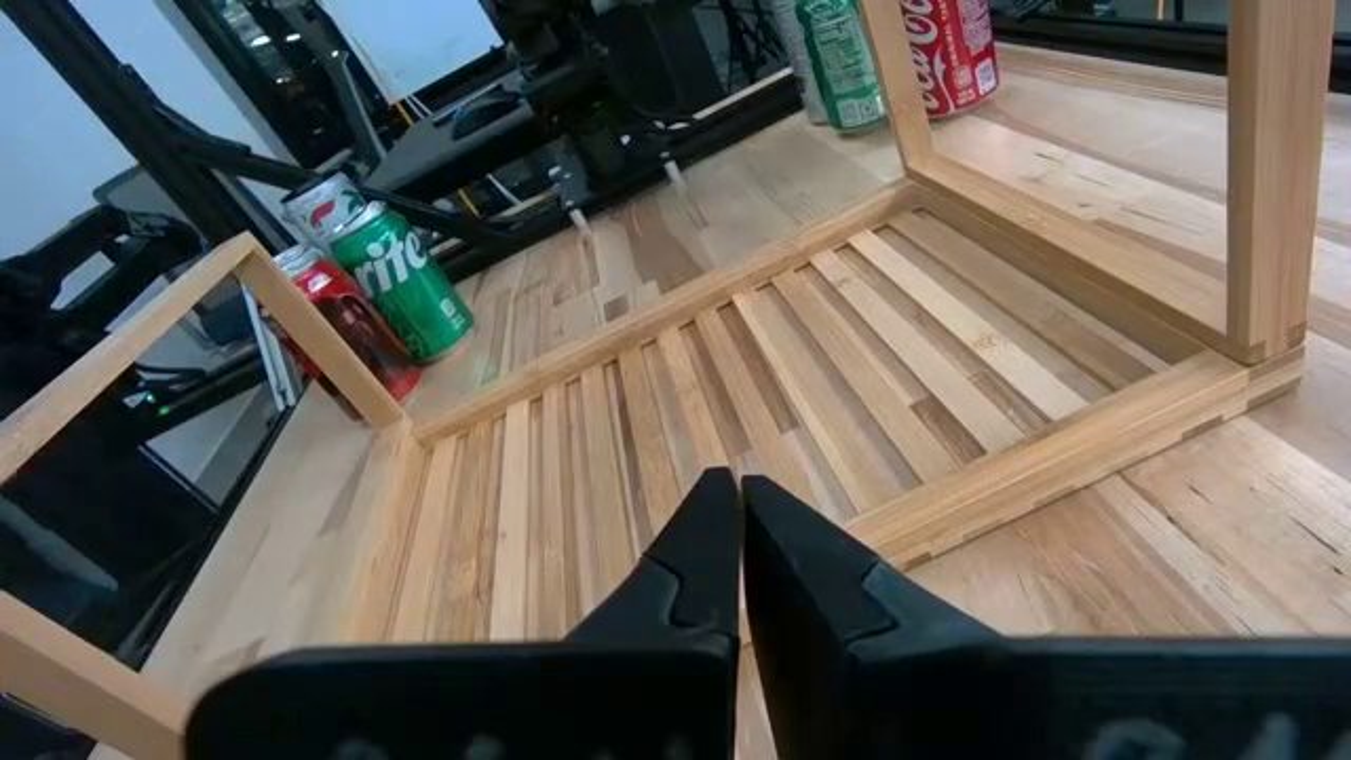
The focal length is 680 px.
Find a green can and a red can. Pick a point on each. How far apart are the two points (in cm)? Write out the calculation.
Green can: at (376, 245), depth ≈ 51.6 cm
Red can: at (950, 30), depth ≈ 47.4 cm
Difference across the image ≈ 44.4 cm
Depth difference = 51.6 − 47.4 = 4.2 cm
Distance = √(difference across the image² + depth difference²) = √(44.4² + 4.2²) = 44.6 cm
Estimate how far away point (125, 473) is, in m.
1.924
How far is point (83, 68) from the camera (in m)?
0.570
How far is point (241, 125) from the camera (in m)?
3.108
